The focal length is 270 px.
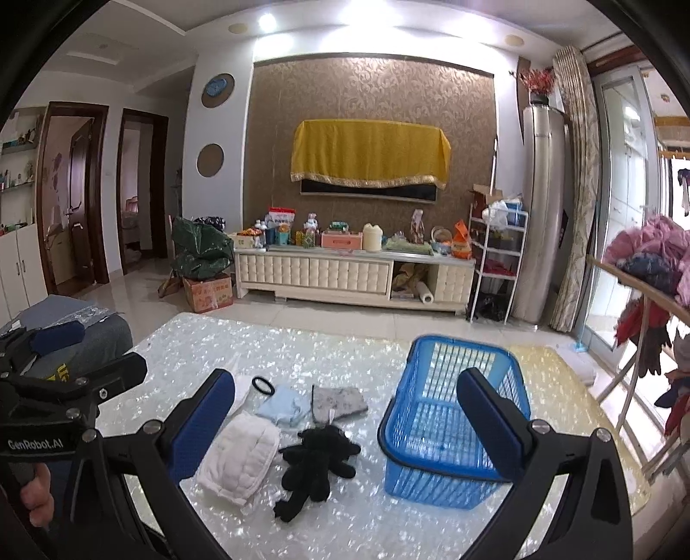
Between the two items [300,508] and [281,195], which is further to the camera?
[281,195]

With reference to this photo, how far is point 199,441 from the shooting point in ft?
0.233

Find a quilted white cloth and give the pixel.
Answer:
[239,456]

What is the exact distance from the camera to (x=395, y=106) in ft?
5.272

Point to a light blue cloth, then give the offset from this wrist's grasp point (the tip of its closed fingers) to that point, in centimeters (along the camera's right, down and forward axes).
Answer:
[284,405], offset (-10.9, 15.8, 29.1)

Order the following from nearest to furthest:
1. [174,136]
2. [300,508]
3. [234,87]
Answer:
1. [300,508]
2. [234,87]
3. [174,136]

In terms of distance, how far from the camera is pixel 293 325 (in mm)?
1548

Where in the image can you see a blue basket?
(453, 409)

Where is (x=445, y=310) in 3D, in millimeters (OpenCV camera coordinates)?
(709, 130, 1810)

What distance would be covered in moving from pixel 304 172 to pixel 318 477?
1894 millimetres

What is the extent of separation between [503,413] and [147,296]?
2474 millimetres

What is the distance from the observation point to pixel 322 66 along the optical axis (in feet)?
5.062

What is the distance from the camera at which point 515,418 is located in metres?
0.068

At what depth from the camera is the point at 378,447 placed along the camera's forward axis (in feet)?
1.134

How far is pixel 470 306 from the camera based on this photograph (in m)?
1.721

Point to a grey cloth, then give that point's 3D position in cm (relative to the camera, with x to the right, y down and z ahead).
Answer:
(338, 398), at (-1.5, 18.8, 44.4)

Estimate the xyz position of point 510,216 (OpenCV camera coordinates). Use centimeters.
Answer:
(106.5, -49.8, 143.6)

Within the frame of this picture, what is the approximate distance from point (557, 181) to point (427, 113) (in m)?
1.080

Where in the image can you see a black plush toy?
(317,463)

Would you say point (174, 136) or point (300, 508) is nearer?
point (300, 508)

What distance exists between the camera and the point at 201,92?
1.628 metres

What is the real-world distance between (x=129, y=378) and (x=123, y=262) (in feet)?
11.023

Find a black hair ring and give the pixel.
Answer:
(263, 385)
